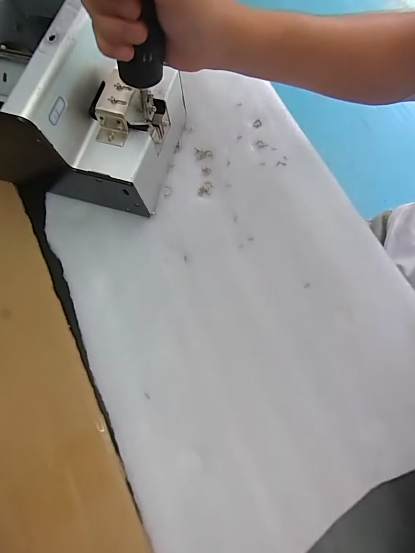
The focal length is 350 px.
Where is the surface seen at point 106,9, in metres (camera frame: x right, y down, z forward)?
(-0.059, -0.155, 0.177)

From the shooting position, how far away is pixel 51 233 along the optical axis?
34.4 centimetres

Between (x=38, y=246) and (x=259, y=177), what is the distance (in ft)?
0.757

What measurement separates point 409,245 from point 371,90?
0.207 m

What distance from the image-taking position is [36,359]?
12.68 inches

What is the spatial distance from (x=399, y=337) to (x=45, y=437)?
29.9cm

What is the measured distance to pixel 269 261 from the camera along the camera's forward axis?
0.330 meters

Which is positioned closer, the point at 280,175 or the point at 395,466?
the point at 395,466

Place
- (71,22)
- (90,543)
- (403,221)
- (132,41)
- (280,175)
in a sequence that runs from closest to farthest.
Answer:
(132,41)
(71,22)
(90,543)
(280,175)
(403,221)

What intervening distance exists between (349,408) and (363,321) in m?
0.069

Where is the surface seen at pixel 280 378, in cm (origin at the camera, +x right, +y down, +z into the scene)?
(6.0, 7.9, 31.5)

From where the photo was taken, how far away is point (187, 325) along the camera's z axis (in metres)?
0.328

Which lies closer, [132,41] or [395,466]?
[132,41]

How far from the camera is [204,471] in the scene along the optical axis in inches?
11.77

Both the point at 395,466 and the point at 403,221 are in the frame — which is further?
the point at 403,221

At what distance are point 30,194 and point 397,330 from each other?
36.9 cm

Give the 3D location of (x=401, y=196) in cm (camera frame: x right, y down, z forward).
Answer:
(31.6, -13.5, 56.4)

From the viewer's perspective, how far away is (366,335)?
31.4 cm

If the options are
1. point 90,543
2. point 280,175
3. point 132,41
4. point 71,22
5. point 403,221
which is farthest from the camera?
point 403,221

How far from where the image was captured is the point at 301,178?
0.342 metres

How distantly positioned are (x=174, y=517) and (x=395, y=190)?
1.720ft

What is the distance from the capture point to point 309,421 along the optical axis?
30.5 centimetres

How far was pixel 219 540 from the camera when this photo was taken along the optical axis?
0.289 metres
